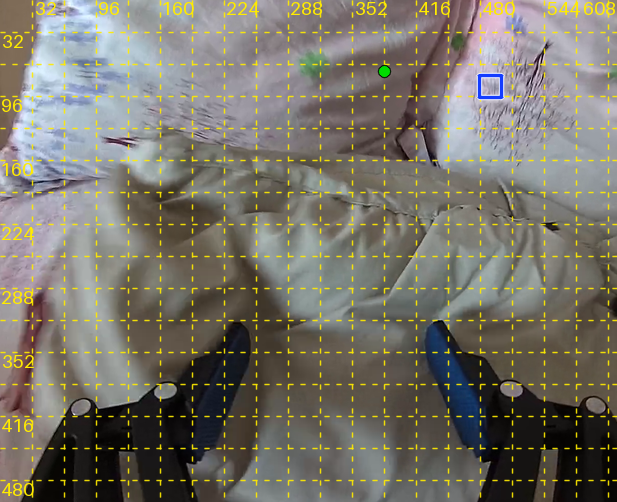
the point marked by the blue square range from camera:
9.6 in
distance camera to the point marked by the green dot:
9.1 in
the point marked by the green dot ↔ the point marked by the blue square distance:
4.6 in
